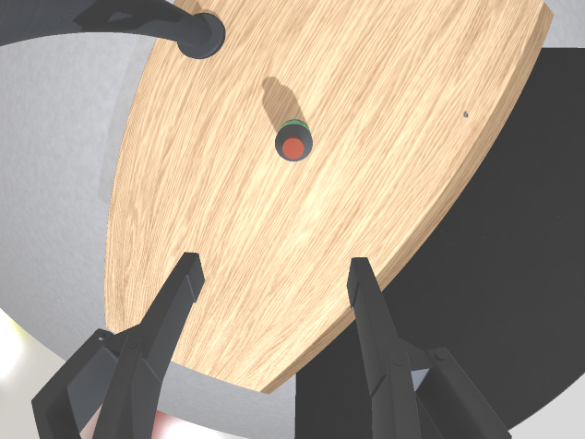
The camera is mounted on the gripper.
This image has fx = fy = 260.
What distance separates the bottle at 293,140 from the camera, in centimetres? 35.0cm
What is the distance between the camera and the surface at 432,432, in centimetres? 38.1cm
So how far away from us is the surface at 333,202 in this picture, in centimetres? 53.0cm
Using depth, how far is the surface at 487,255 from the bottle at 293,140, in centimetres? 51.8cm
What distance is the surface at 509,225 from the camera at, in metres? 0.464m
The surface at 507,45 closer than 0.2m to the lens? no
